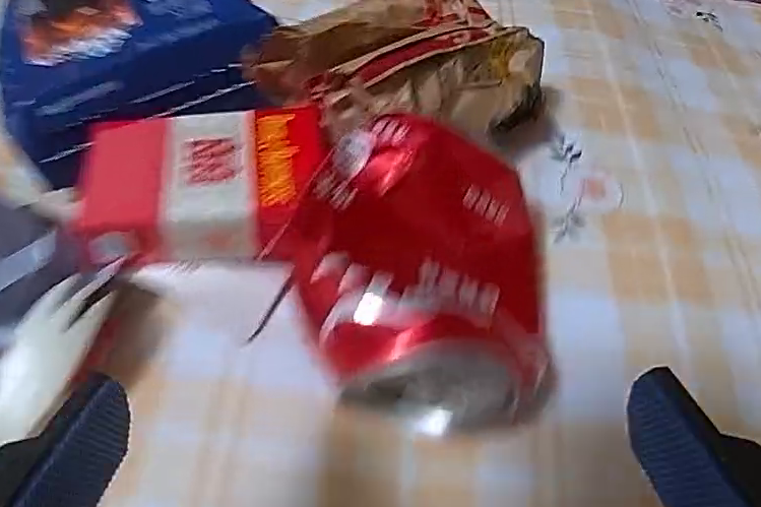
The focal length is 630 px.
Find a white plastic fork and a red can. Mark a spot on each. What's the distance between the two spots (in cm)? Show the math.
White plastic fork: pixel (50, 343), depth ≈ 17.0 cm
Red can: pixel (417, 274), depth ≈ 17.0 cm
Gap in the image plane ≈ 11.4 cm
Depth gap = 17.0 − 17.0 = 0.0 cm
Total distance = √(gap in the image plane² + depth gap²) = √(11.4² + 0.0²) = 11.4 cm
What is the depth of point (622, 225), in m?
0.27
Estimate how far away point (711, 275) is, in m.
0.25
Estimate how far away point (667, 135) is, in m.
0.32
